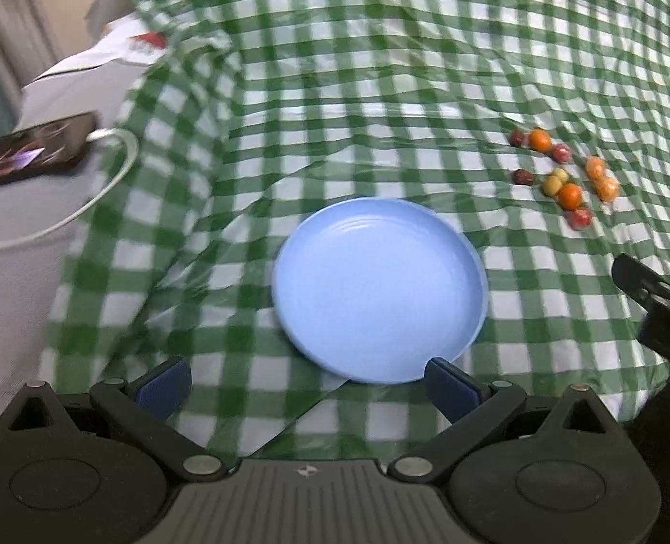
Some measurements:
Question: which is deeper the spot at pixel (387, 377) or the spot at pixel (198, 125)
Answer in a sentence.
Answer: Of the spot at pixel (387, 377) and the spot at pixel (198, 125), the camera is farther from the spot at pixel (198, 125).

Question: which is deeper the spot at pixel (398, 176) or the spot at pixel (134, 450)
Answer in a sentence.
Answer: Of the spot at pixel (398, 176) and the spot at pixel (134, 450), the camera is farther from the spot at pixel (398, 176).

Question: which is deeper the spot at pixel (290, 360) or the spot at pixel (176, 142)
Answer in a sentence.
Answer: Of the spot at pixel (290, 360) and the spot at pixel (176, 142), the camera is farther from the spot at pixel (176, 142).

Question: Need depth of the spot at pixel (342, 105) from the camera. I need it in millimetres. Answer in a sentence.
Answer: Along the camera's viewing axis, the spot at pixel (342, 105) is 513 mm out.

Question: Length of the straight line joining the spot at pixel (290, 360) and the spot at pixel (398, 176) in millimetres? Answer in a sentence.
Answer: The spot at pixel (290, 360) and the spot at pixel (398, 176) sit about 262 mm from each other.

